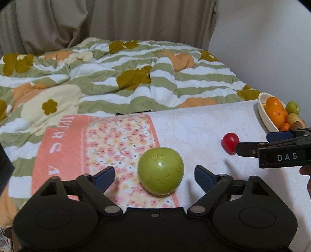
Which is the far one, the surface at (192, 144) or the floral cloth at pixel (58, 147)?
The surface at (192, 144) is farther.

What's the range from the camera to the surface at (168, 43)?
The surface at (168, 43) sits about 102.6 cm away.

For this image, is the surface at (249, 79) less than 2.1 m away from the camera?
yes

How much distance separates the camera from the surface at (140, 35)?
Around 106.3 cm.

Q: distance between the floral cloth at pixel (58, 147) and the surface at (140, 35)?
Close to 126.5 cm.

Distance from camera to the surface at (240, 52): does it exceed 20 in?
yes

